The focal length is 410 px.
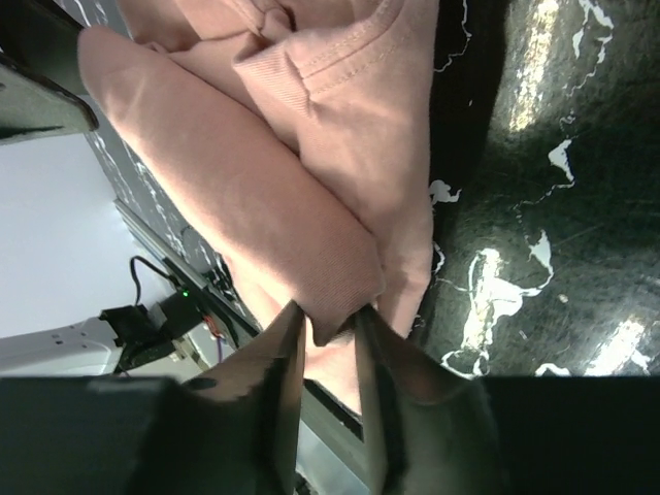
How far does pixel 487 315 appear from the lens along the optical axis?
170mm

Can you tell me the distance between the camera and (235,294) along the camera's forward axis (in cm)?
46.7

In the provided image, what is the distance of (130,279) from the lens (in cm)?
91.0

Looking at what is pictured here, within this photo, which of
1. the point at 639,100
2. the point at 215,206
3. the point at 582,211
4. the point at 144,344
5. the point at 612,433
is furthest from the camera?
the point at 144,344

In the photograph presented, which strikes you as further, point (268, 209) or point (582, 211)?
point (268, 209)

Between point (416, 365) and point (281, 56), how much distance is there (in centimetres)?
9.1

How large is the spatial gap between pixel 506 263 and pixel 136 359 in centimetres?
54.3

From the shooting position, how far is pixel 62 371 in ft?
1.56

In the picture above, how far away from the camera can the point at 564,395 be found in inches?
1.31

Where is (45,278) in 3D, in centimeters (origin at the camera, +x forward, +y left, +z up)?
(77.2, 55.8, -5.2)

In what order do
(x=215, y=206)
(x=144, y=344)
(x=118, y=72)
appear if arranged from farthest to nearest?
(x=144, y=344) > (x=118, y=72) > (x=215, y=206)

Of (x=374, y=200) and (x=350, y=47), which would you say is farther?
(x=374, y=200)

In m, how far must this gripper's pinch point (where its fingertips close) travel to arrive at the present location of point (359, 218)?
0.03

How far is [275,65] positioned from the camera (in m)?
0.12

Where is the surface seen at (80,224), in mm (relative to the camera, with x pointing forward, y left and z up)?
(770, 487, 53)

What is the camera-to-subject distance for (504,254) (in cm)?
14.6

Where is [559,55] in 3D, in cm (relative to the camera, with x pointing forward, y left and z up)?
(9.9, -5.6, 4.9)

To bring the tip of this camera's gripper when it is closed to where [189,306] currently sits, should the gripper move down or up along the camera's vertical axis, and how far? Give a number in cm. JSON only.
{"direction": "down", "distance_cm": 6.3}

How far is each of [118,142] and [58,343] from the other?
25.1 cm

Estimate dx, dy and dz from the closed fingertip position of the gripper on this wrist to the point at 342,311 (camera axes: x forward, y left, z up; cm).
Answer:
(-1.1, -0.5, -0.1)

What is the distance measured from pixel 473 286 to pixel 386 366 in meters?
0.10

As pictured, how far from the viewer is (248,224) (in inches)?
5.93

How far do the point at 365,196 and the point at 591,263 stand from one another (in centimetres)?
7.3

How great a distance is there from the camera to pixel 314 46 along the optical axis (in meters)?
0.10

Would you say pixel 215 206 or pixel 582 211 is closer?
pixel 582 211

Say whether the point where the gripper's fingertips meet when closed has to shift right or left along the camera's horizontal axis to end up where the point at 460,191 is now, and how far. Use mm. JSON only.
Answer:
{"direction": "right", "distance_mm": 47}

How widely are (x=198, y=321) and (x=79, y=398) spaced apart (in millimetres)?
622
